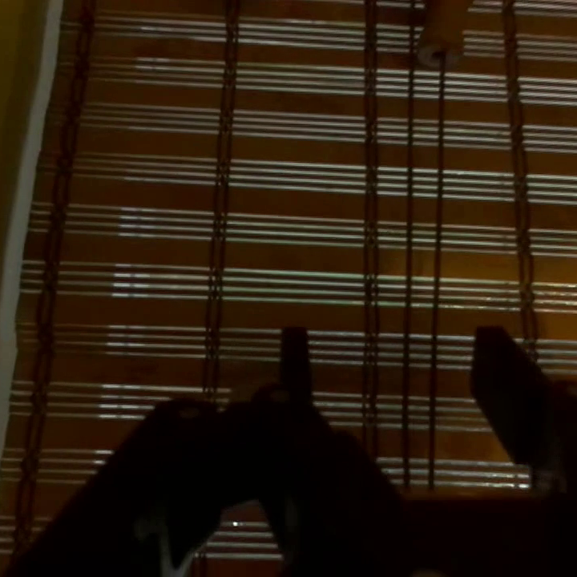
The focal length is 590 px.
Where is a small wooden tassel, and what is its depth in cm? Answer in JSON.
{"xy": [442, 31], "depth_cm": 21.0}
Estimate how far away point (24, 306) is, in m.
0.18
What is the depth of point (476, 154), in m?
0.20
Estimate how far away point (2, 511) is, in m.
0.17
